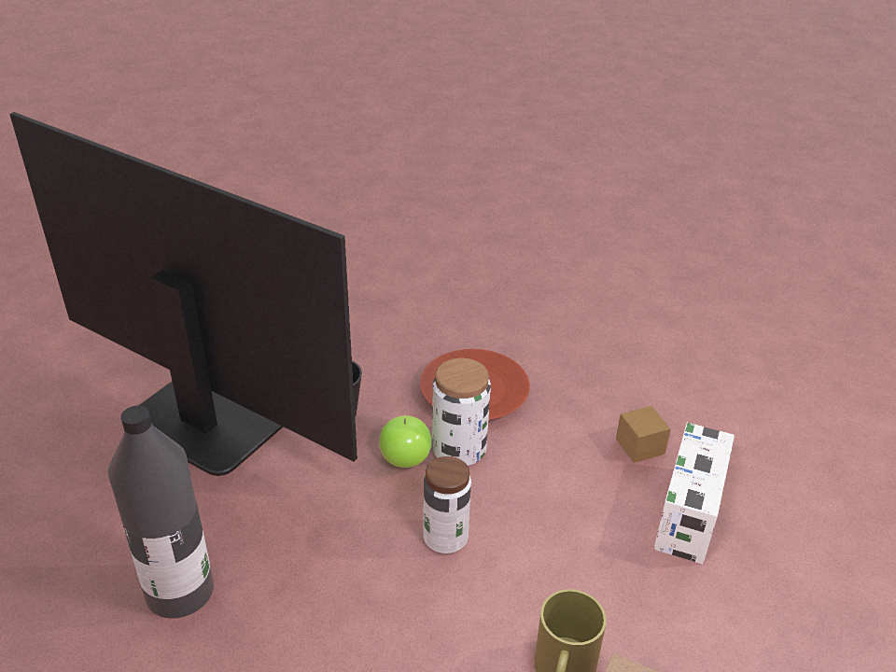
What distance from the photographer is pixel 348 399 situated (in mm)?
1215

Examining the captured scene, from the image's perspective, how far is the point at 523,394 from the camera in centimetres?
150.2

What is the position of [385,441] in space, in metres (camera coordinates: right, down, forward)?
(-0.093, 0.156, 1.351)

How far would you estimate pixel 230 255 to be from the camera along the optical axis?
1.19m

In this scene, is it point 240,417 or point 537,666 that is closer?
point 537,666

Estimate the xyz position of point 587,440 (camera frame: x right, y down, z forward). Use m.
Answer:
(0.219, 0.163, 1.440)

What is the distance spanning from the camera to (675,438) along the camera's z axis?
4.749 feet

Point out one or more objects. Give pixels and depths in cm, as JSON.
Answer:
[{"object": "jar", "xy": [460, 410], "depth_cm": 131.1}, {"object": "bottle", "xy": [161, 517], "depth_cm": 105.6}]

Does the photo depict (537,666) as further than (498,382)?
No

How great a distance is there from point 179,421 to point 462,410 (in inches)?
18.14

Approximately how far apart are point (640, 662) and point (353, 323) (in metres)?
0.80

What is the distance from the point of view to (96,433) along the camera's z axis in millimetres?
1429

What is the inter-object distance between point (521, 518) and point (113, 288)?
0.70 metres

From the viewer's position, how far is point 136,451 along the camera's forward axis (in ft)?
3.34

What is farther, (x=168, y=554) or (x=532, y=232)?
(x=532, y=232)

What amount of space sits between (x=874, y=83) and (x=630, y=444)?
1.77m

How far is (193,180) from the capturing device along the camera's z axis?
1.16 metres

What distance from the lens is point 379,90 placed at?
250.1 cm
